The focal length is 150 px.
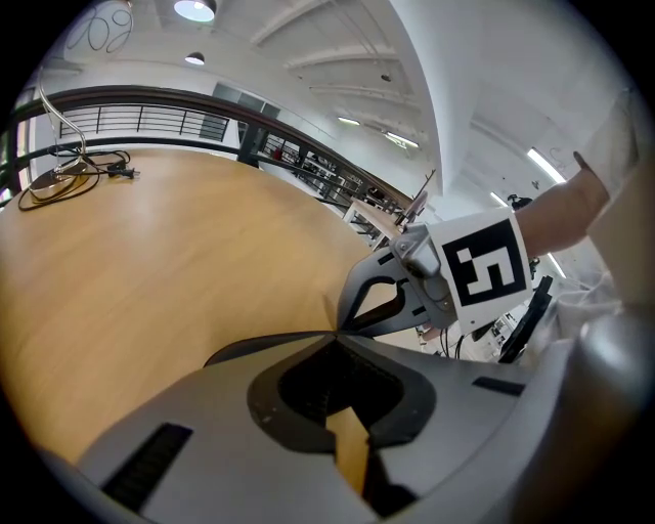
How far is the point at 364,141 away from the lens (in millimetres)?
4826

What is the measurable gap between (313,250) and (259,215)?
13.8cm

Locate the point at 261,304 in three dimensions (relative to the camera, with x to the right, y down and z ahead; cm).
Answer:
(-7.9, 5.0, 16.7)

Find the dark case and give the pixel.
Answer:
(241, 352)

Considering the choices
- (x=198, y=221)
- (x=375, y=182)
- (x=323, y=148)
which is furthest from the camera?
(x=375, y=182)

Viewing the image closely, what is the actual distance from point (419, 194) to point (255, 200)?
8.213ft

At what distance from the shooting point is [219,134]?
3.660m

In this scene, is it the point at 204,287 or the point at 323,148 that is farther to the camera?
the point at 323,148

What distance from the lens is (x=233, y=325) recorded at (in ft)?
0.435

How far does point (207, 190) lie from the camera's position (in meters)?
0.268

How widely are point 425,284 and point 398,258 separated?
34 mm

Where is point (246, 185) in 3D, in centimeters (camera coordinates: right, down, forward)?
(-23.7, -21.4, 38.2)

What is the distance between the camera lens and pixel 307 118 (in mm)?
4727

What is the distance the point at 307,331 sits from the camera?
17.2 centimetres

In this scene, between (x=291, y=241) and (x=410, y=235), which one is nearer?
(x=410, y=235)

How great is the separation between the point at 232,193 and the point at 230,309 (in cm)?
29.8

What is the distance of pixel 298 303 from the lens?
0.196 metres

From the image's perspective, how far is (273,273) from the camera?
0.690 feet
